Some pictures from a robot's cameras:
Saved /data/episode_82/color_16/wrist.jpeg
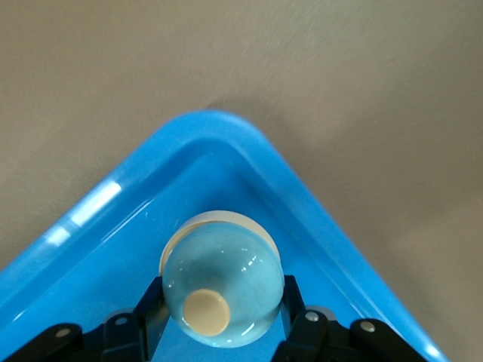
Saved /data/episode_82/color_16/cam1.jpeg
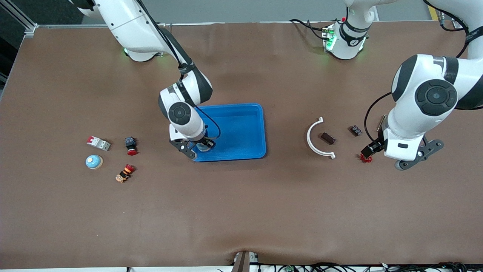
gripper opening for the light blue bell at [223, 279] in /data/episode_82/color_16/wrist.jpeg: 5.6 cm
